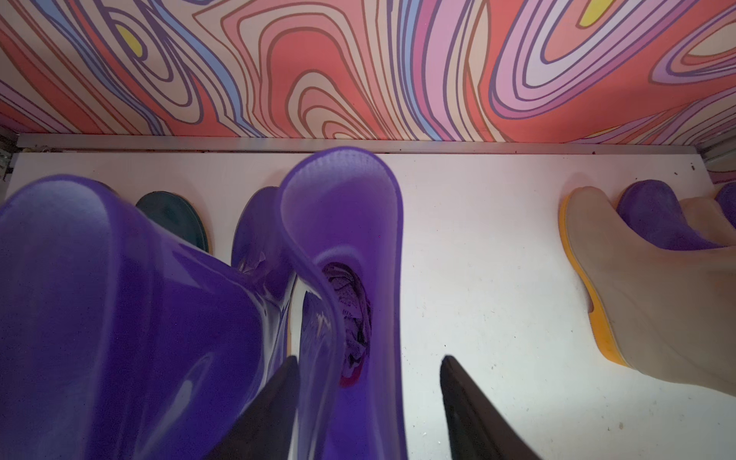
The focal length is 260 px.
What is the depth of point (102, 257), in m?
0.077
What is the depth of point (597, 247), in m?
0.357
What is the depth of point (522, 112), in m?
0.400
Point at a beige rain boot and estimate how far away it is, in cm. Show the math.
Position in the image: (663, 315)
Edges: (621, 364), (669, 250)
Size in the image = sqrt((669 - 621)^2 + (364 - 250)^2) = 124 px
Actual size ≈ 15.3 cm
Depth = focal length * actual size / size in the image = 260 * 15.3 / 124 = 32.1 cm
